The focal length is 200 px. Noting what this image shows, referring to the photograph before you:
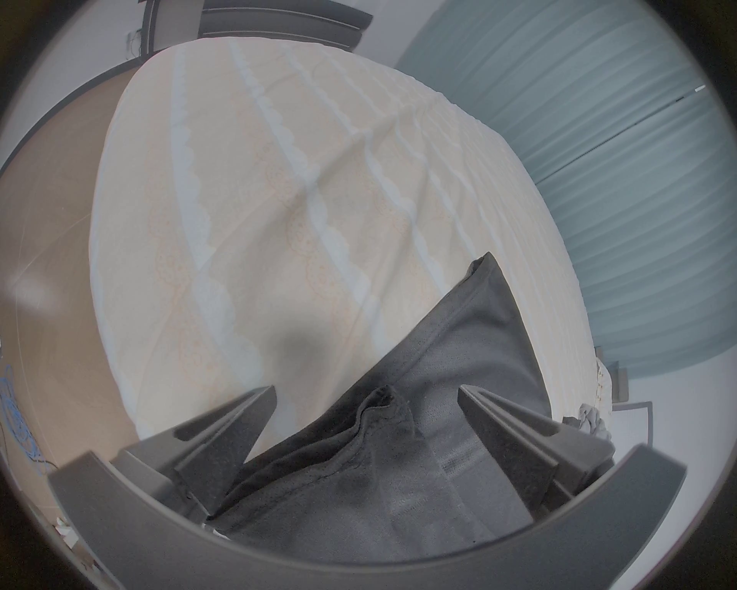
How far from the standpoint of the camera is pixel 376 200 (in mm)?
152

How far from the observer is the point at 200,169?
0.092m

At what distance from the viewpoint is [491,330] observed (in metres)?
0.171

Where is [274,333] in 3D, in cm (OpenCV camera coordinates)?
(-4.7, 2.0, 9.5)

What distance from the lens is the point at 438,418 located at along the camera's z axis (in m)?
0.122

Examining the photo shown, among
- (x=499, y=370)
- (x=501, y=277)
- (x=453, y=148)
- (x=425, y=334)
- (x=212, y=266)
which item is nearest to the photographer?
(x=212, y=266)

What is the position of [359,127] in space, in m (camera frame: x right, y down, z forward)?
(-0.008, -0.179, 0.174)

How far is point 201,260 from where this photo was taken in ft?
0.279

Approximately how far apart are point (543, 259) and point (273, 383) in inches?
22.01

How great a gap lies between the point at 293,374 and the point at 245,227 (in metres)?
0.084

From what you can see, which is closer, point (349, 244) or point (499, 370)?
point (349, 244)

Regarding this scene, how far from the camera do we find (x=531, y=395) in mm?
190

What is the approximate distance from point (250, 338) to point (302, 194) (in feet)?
0.305

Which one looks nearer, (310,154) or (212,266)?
(212,266)

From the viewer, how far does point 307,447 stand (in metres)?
0.084

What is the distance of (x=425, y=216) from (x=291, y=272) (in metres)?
0.135

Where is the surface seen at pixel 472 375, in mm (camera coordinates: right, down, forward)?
(87, 66, 146)

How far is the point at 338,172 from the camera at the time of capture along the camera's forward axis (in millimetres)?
139

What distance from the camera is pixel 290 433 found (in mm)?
85

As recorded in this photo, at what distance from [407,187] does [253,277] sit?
15.8 centimetres

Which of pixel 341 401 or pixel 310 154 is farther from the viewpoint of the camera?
pixel 310 154

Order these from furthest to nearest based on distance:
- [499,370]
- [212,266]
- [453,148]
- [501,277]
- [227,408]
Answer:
1. [453,148]
2. [501,277]
3. [499,370]
4. [212,266]
5. [227,408]

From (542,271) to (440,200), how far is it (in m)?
0.328
